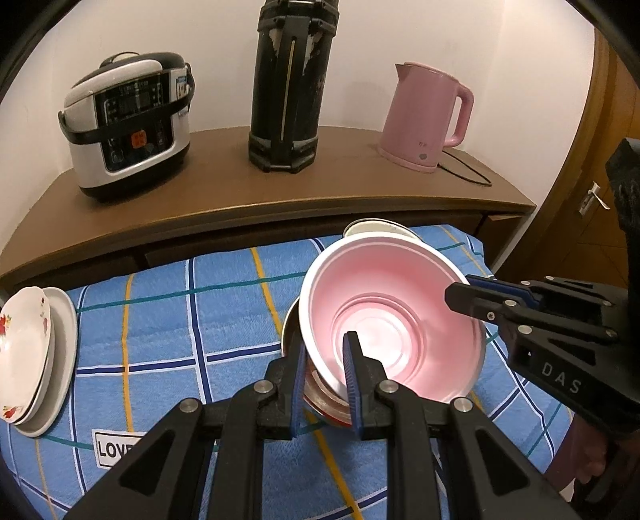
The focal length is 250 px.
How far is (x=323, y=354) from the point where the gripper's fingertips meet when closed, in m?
0.014

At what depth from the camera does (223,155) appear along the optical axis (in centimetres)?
35.7

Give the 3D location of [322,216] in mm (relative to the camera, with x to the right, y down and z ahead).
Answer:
(-1, -76, 321)

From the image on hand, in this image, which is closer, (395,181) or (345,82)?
(395,181)

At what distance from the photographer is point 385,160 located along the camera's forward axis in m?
0.442

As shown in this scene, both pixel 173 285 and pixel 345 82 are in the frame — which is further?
pixel 345 82

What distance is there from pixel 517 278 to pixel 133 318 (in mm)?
1004

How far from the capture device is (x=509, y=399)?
0.609 ft

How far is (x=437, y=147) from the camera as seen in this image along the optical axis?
40.9cm

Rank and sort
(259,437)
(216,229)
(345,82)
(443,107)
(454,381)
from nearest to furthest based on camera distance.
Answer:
(259,437) → (454,381) → (216,229) → (443,107) → (345,82)

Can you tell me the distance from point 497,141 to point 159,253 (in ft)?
3.350

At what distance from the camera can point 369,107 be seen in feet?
1.867

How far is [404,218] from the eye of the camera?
37.9cm

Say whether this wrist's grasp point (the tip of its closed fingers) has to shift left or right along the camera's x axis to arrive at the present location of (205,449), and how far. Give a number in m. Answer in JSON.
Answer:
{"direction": "left", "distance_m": 0.038}

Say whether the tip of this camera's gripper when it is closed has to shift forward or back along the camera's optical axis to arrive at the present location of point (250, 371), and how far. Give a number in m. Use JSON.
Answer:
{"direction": "forward", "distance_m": 0.054}

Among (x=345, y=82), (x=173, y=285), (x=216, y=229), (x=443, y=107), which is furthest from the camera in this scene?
(x=345, y=82)

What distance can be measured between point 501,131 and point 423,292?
88.6cm

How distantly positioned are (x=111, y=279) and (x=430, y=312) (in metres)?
0.337

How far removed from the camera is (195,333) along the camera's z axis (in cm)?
19.5

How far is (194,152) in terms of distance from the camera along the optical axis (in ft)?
1.195

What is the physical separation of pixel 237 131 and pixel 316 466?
0.592 m

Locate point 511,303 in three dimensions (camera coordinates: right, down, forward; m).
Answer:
(0.095, 0.015, 0.097)

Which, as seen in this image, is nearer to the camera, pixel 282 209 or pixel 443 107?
pixel 282 209

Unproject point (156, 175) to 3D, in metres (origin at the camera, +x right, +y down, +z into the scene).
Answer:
(-0.228, -0.135, 0.260)

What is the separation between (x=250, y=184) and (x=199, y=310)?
0.176 metres

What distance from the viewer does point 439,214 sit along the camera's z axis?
406 millimetres

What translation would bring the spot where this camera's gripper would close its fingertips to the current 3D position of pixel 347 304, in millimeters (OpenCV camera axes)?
(17, -14, 39)
